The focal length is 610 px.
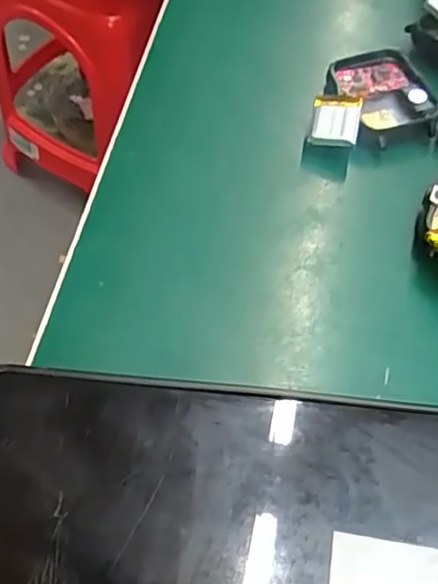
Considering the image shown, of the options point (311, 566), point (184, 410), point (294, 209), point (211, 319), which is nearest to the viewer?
point (311, 566)

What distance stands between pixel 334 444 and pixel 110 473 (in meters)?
0.065

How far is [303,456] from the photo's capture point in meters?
0.172

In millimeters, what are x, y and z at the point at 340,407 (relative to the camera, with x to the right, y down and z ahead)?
(37, 36, 183)

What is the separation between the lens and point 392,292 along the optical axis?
0.220 m

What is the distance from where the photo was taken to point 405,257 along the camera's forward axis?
0.228 metres

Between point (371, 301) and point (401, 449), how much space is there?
6.0cm

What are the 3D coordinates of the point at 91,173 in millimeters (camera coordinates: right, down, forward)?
(-207, -188, 1013)

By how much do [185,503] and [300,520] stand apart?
3.2 cm

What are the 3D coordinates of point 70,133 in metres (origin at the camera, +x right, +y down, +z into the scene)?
(-0.286, -0.302, 1.214)

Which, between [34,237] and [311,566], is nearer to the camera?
[311,566]

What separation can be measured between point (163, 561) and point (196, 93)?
0.601 ft

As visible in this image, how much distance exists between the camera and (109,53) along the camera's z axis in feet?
2.763

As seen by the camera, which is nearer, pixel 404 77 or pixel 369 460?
pixel 369 460

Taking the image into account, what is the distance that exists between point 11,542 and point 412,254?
0.168 meters

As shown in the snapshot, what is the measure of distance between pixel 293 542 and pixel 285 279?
94 millimetres

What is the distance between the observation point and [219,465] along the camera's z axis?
0.555ft

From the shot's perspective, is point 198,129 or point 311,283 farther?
point 198,129

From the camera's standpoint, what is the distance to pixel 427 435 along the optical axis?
0.179m

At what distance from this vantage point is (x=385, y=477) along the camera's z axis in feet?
0.561

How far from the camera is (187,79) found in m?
0.262

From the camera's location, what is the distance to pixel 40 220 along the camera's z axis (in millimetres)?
1168

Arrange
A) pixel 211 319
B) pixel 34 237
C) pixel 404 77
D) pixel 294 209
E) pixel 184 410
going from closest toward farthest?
pixel 184 410
pixel 211 319
pixel 294 209
pixel 404 77
pixel 34 237
